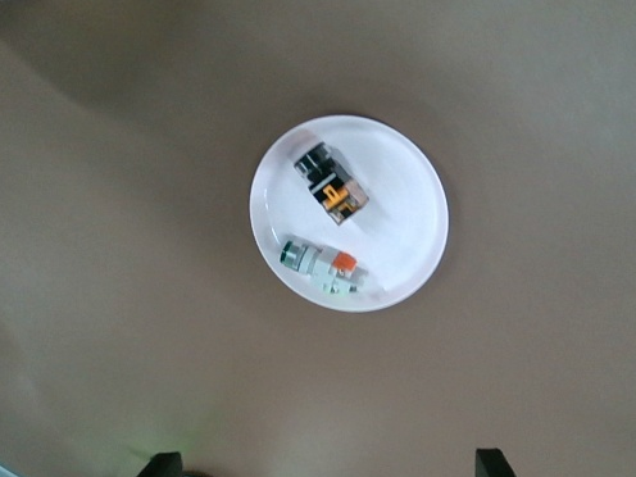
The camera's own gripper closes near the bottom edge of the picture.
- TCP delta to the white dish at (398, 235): Right: 4.7 centimetres; up: 6.5 centimetres; forward: 30.4 centimetres
